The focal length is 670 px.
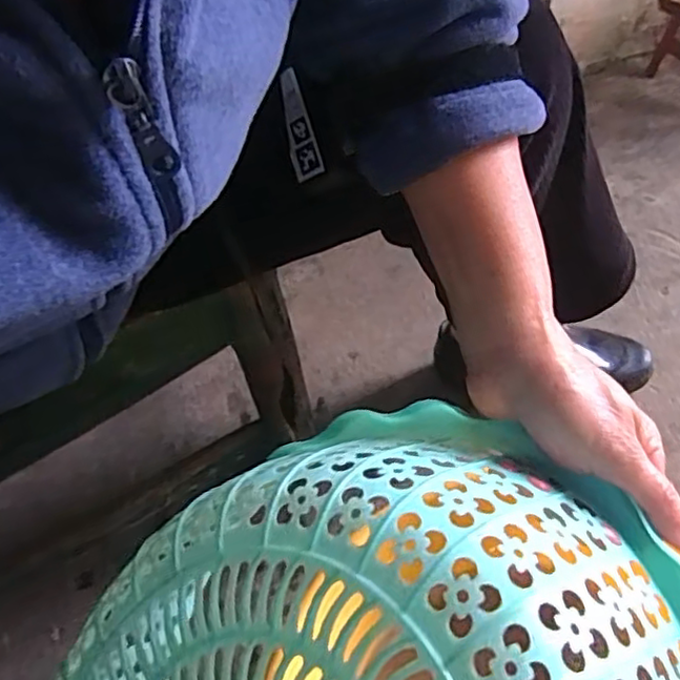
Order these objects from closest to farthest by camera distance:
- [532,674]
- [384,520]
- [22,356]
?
[532,674], [384,520], [22,356]

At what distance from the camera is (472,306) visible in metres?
0.318

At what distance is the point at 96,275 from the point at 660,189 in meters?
0.906

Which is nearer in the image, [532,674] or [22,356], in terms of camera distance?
[532,674]

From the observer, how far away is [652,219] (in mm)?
895

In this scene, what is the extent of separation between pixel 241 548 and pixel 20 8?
195 millimetres

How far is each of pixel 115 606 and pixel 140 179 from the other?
7.19 inches

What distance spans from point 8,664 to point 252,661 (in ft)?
1.684

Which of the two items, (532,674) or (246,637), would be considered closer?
(532,674)

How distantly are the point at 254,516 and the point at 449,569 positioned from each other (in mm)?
83

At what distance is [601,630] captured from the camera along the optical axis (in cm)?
22.6

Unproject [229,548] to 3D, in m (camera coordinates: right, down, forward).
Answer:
(-0.039, 0.077, 0.274)

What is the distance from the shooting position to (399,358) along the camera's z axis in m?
0.805

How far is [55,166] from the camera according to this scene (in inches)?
7.56

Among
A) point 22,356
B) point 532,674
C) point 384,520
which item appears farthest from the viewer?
point 22,356

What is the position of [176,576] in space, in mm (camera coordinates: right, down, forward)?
(-60, 90, 287)

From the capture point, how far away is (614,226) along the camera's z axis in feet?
1.811

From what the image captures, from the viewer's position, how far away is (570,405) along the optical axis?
0.285m

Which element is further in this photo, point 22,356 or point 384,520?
point 22,356

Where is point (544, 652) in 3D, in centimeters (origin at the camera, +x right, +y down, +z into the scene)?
(6.5, 9.5, 21.1)

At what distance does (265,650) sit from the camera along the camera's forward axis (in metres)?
0.254

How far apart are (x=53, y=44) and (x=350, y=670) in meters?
0.203

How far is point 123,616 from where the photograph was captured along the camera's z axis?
0.967 feet
